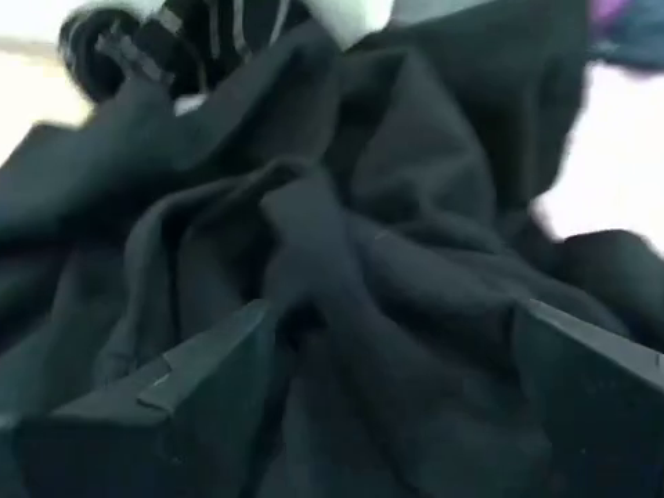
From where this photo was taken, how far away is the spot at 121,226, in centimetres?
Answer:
Roughly 16.6 centimetres from the viewpoint.
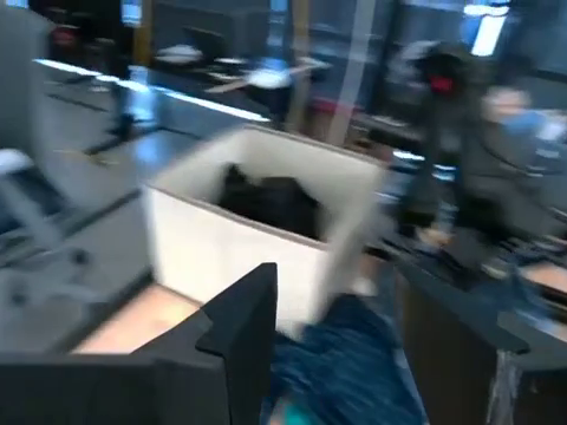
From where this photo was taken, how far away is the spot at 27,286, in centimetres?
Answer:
Roughly 179.1 centimetres from the viewpoint.
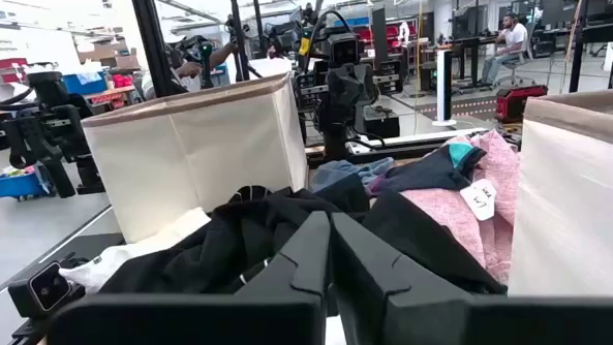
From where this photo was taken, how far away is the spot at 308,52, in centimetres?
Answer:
Roughly 63.4 centimetres from the viewpoint.
